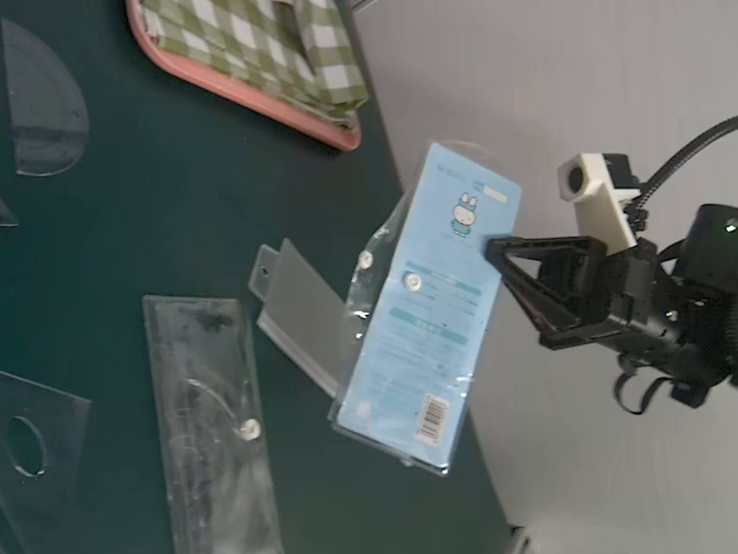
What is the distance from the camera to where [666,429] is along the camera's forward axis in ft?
2.260

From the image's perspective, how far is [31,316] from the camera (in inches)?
10.56

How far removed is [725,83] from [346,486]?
1.808 feet

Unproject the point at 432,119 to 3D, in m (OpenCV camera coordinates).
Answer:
(0.082, -0.199, 0.776)

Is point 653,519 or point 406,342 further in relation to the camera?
point 653,519

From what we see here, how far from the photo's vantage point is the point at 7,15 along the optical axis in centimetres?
30.3

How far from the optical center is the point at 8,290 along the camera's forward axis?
0.861 feet

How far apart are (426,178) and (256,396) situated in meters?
0.193

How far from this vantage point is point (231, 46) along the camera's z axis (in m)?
0.468

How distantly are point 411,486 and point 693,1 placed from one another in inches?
22.15

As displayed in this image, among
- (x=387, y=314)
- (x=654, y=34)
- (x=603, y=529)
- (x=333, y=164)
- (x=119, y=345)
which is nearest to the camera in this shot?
(x=119, y=345)

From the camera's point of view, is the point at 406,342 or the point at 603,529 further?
the point at 603,529

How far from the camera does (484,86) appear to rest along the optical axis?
0.744 meters

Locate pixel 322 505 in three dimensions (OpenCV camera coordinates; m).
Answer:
(-0.037, 0.161, 0.424)

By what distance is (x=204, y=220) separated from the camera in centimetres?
39.8

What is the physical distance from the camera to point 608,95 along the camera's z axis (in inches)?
26.84

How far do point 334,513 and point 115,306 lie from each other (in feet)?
0.752

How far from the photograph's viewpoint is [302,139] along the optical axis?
553 mm

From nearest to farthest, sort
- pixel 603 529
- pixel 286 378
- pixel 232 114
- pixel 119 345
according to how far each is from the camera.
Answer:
pixel 119 345 → pixel 286 378 → pixel 232 114 → pixel 603 529

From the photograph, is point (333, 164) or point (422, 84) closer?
point (333, 164)

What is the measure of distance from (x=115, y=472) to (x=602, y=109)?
0.630 m

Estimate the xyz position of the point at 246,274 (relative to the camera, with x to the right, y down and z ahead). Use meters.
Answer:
(-0.094, -0.002, 0.421)

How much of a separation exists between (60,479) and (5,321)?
0.249 ft
